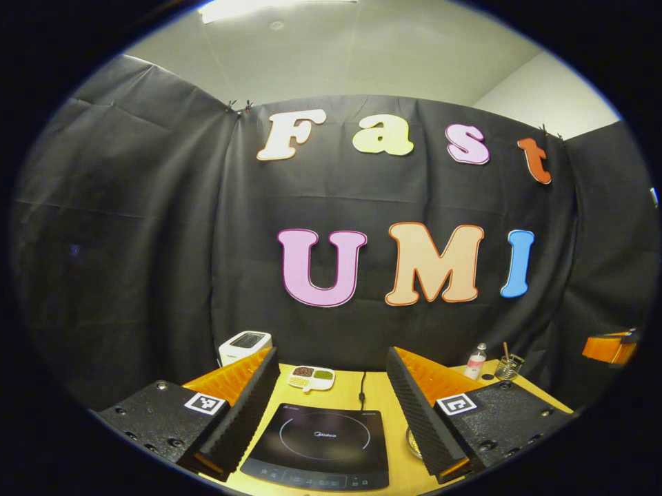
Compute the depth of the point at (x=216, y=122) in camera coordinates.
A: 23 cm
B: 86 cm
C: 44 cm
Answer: B
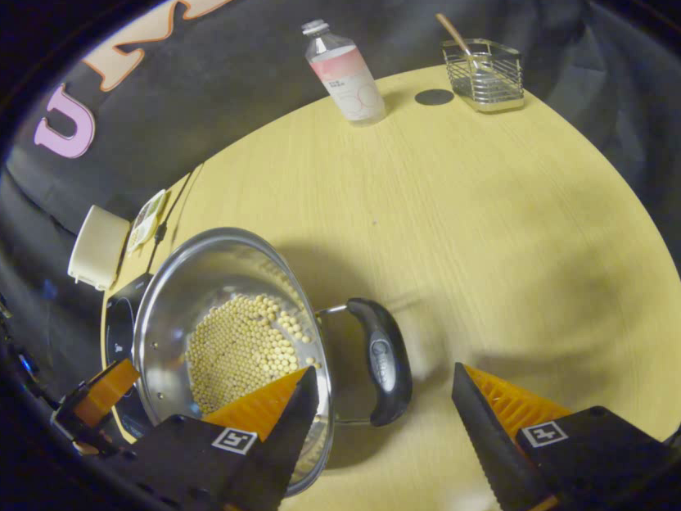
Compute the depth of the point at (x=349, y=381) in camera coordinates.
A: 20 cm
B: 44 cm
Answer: A
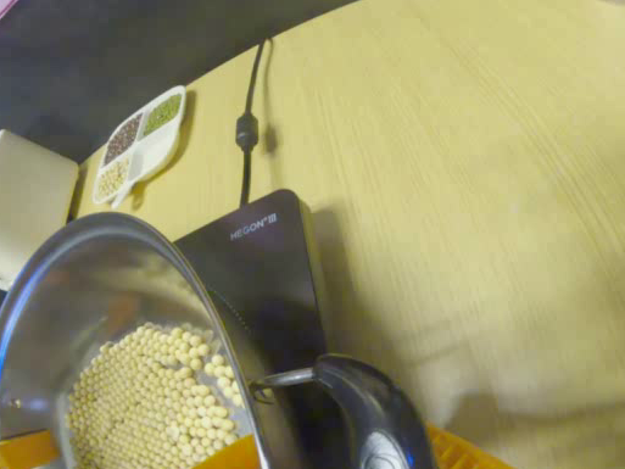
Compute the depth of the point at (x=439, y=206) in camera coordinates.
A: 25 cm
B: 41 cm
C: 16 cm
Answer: A
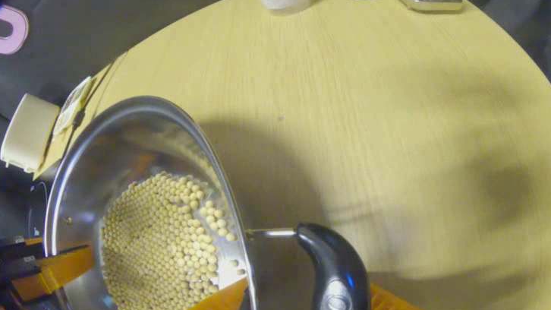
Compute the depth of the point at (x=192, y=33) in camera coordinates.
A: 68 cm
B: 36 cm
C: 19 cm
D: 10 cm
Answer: B
